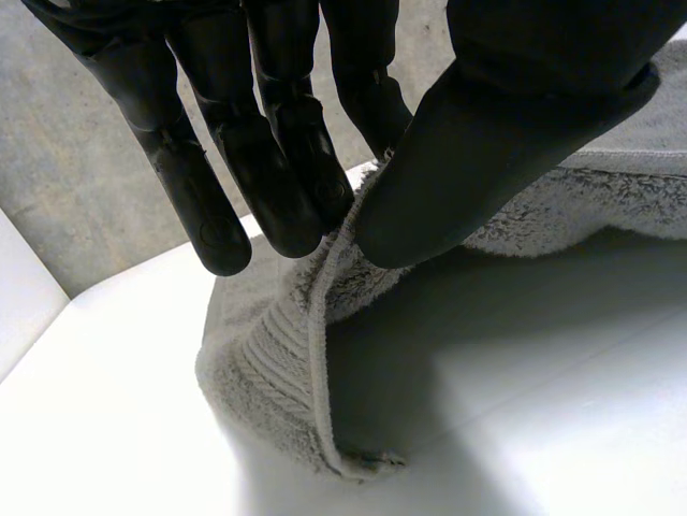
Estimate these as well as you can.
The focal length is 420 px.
> How far away does the point at <1, 167> sit from the point where this was shot in inches? Digits only.
22.4
> Checking: how far is the point at <640, 446> from the point at <1, 167> in inches? Digits only.
29.0
> What's the straight distance from the point at <11, 168> over to the point at <38, 27> in inches? Digits only.
7.4
> Is the gap between the camera and the point at <92, 342> smaller than 8 in?
no
> Give me the depth of the point at <8, 208>. Give it in inches. Digits only.
23.1
> The point at <8, 208> to the point at <546, 425>, how far in inches? Digits only.
27.9
